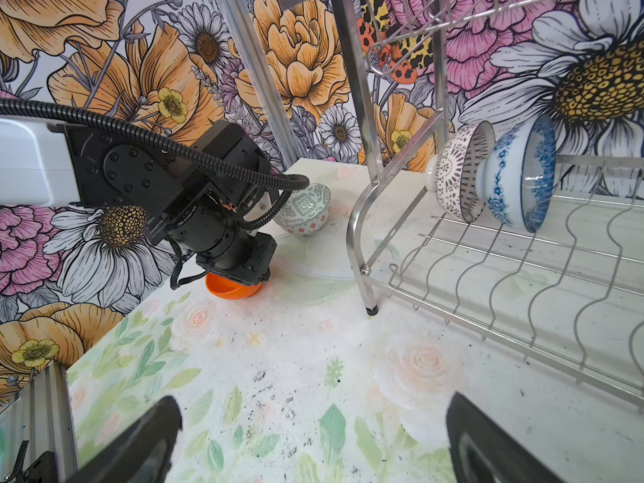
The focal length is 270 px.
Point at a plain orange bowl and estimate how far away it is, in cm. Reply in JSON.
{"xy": [226, 289], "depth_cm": 45.5}
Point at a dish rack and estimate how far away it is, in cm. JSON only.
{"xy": [586, 294], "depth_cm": 29.7}
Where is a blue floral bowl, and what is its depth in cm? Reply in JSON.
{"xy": [516, 173], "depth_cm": 26.5}
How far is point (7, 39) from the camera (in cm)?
40.9
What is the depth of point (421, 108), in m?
0.485
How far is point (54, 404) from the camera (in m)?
0.479
